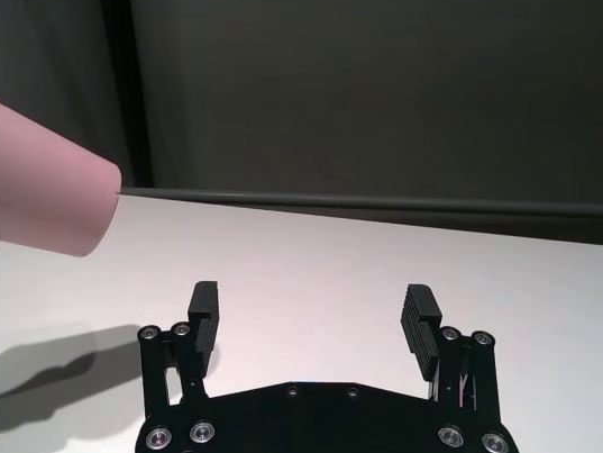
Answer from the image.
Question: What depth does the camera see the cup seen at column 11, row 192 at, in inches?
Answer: Maybe 7 inches.

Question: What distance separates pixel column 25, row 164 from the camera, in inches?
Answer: Somewhere near 7 inches.

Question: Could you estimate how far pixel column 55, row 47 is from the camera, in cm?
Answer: Somewhere near 69 centimetres.

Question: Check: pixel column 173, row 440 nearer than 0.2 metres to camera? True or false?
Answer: true

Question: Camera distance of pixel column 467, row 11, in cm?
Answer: Somewhere near 77 centimetres.

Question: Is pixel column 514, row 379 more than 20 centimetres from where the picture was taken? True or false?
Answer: true

